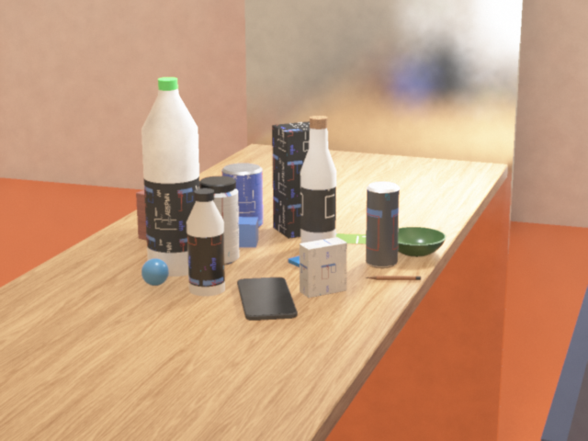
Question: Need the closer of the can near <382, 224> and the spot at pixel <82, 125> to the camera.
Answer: can near <382, 224>

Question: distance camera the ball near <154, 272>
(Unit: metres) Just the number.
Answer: 1.67

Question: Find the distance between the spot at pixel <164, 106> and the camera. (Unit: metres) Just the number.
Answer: 1.68

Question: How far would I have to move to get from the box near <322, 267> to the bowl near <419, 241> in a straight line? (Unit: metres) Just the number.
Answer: 0.29

